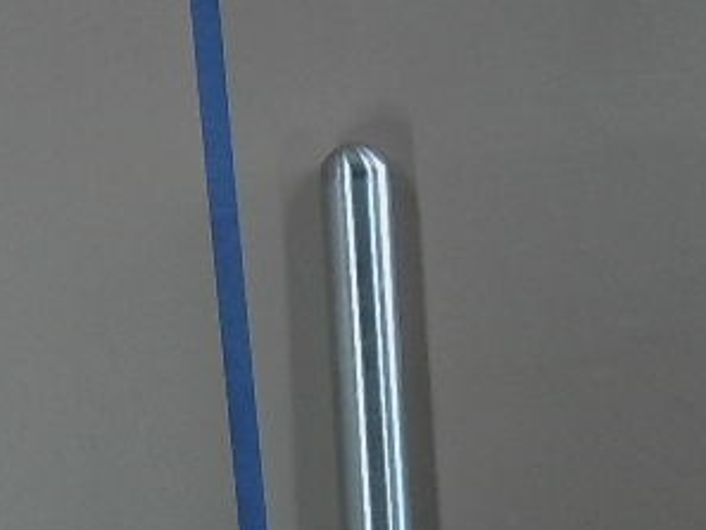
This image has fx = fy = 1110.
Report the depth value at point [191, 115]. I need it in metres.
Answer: roughly 0.373 m
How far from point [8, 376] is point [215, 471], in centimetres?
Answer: roughly 7.8 cm
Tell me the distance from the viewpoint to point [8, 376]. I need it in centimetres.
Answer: roughly 37.2 cm
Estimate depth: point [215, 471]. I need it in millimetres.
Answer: roughly 385 mm
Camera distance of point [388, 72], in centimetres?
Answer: roughly 38.1 cm
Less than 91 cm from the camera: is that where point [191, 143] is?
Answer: yes
